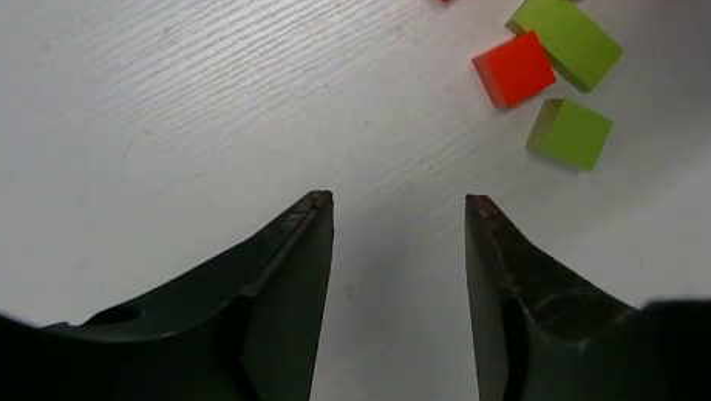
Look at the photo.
If the robot was trying to centre the lime bar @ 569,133, did its aim overshoot to the left? Yes.
After turning the picture upside down, would the small red cube @ 513,70 end up nearer the top edge than the lime bar? No.
If the image centre were the origin and the x-axis pointed left, would the lime bar's x value be negative or positive? Negative.
